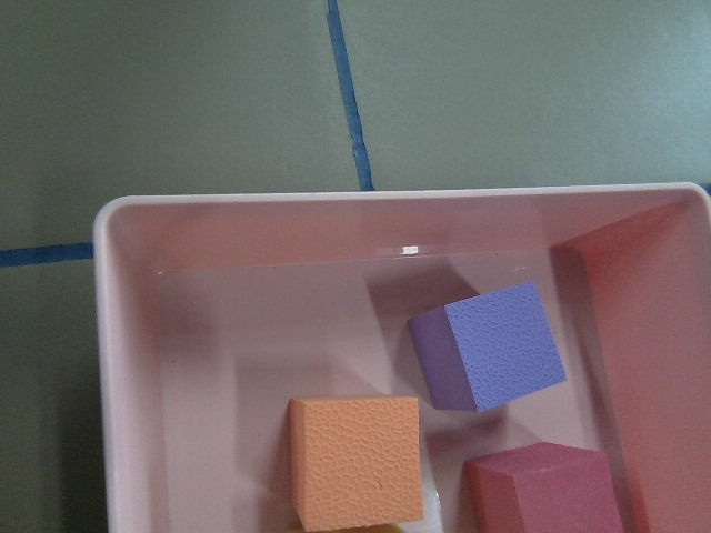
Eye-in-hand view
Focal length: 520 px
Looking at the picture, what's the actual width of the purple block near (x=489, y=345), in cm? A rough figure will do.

~8 centimeters

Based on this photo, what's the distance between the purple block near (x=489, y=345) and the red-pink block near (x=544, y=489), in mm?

~81 millimeters

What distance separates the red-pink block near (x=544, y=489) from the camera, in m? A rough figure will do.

~0.28 meters

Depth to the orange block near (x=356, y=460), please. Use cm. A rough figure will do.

~26 centimeters

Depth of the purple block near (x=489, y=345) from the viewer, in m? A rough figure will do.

~0.29 meters

